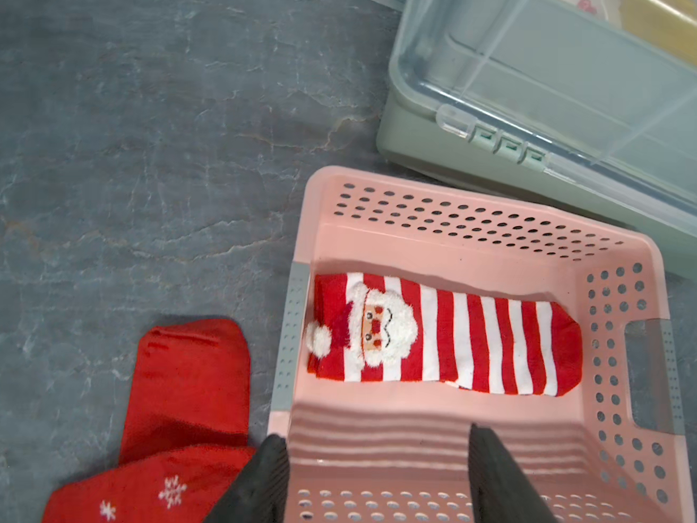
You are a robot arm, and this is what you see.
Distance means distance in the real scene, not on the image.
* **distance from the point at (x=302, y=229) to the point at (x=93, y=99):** 8.7 inches
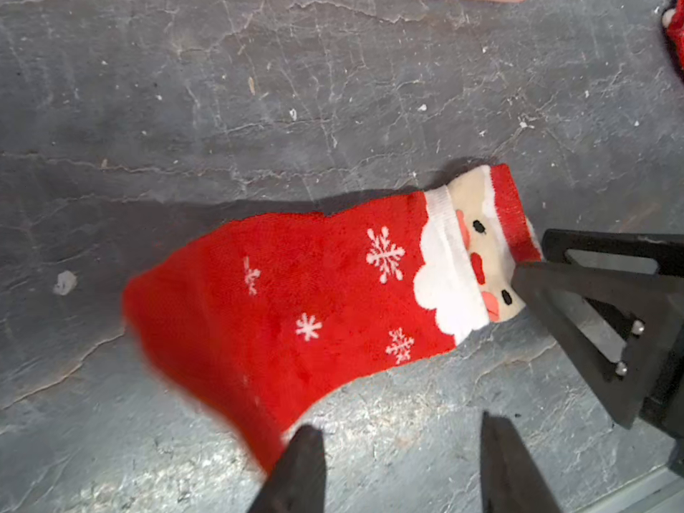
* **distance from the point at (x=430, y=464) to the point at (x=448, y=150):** 5.9 inches
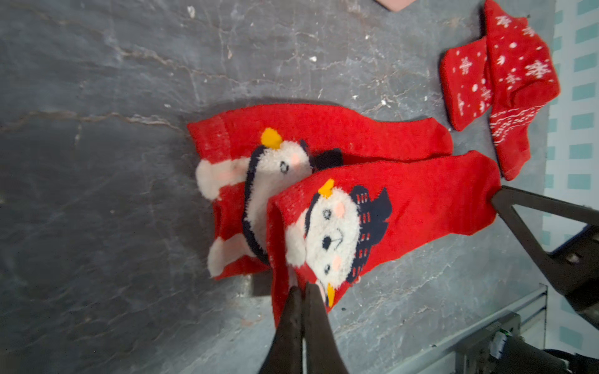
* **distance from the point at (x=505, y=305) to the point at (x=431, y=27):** 15.8 inches
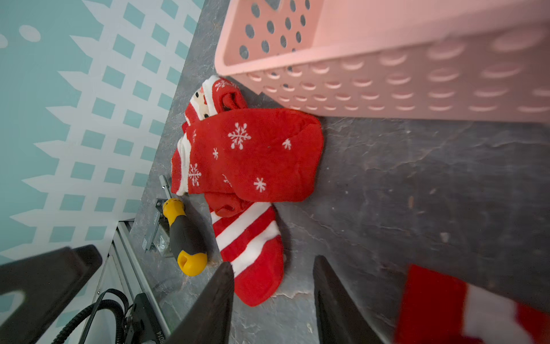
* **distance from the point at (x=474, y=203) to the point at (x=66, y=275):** 7.6 inches
